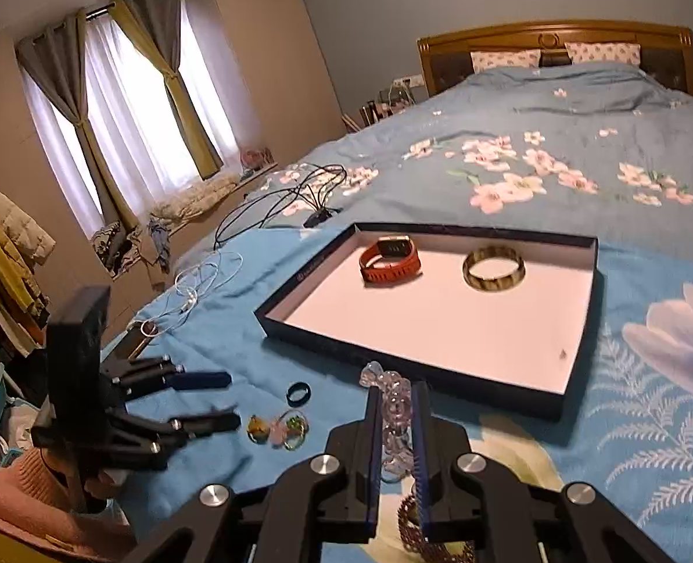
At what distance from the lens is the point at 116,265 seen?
75.28 inches

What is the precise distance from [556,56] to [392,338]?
211.9 centimetres

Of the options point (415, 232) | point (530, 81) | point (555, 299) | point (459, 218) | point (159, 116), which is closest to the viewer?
point (555, 299)

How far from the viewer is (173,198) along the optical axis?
226.0 centimetres

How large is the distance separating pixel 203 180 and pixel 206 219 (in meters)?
0.412

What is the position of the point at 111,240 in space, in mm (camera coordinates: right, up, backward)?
(-1531, 289, -1934)

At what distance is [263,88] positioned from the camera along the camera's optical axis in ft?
7.919

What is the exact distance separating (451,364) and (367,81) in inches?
114.92

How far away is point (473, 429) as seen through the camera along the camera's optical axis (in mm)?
208

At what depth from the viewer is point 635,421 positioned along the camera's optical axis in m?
0.158

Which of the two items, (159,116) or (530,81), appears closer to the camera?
(530,81)

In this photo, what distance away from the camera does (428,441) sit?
0.080 m

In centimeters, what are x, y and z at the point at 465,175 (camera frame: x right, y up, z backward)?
(22.7, 21.2, -64.9)

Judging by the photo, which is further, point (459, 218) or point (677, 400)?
point (459, 218)

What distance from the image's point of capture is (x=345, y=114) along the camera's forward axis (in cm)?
297.4

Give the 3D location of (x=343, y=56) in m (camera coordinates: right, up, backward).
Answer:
(-0.087, 1.901, -2.588)

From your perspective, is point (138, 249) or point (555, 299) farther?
point (138, 249)

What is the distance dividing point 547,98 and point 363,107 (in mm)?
1602

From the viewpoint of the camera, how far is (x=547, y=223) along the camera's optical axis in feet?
1.584

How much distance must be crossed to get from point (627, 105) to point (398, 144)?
1055 millimetres

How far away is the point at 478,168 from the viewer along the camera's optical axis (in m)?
0.659

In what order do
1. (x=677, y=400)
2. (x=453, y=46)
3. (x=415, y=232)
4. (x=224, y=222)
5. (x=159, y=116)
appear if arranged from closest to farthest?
(x=677, y=400) → (x=415, y=232) → (x=224, y=222) → (x=453, y=46) → (x=159, y=116)

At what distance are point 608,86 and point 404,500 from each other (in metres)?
1.857
